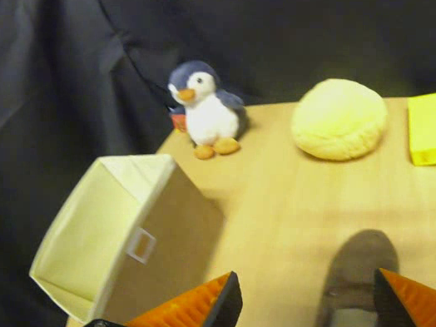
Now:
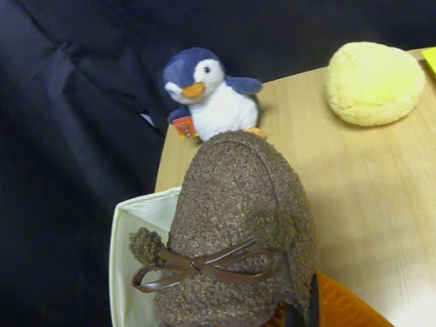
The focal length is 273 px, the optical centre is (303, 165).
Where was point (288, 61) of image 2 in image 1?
[297, 90]
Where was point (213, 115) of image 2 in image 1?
[200, 119]
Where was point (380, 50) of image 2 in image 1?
[350, 87]
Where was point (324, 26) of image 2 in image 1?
[329, 62]
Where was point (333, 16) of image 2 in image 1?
[340, 54]
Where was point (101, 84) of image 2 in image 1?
[143, 74]
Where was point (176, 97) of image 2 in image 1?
[174, 97]
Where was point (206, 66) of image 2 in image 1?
[199, 78]
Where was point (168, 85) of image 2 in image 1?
[170, 85]
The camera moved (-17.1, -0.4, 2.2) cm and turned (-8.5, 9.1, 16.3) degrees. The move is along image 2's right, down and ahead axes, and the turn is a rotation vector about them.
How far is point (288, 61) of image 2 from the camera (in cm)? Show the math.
Same point in image 1: (297, 90)
Lens distortion: too large to triangulate
Depth ≈ 65.4 cm
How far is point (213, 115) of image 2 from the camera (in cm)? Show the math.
Same point in image 1: (200, 119)
Lens distortion: too large to triangulate
Depth ≈ 43.7 cm
